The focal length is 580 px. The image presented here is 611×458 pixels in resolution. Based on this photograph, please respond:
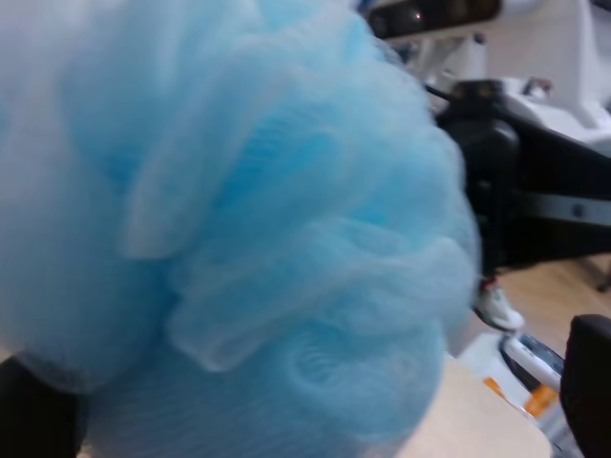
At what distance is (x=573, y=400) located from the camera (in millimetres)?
117

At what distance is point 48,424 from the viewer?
4.07 inches

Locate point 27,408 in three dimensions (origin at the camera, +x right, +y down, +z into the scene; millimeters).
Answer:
(-46, 29, 97)

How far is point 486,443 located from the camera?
28.38 inches

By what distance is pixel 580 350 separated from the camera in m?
0.113

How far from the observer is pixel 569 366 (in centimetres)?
11.8

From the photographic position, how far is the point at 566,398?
12.0 centimetres

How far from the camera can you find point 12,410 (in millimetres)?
93

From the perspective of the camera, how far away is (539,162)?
0.210m

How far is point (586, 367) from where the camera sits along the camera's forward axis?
11.1 centimetres
